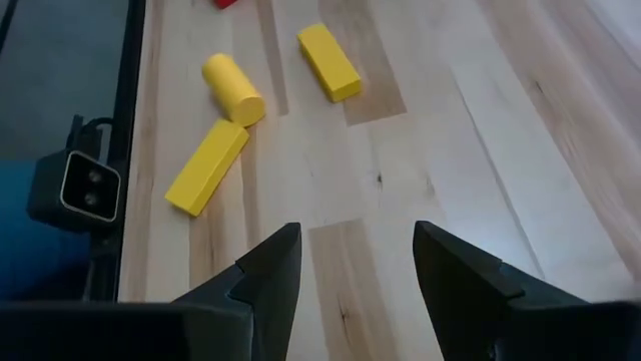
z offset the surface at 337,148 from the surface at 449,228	3.8 cm
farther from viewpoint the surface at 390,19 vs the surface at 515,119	the surface at 390,19
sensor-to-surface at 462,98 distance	24.4 cm
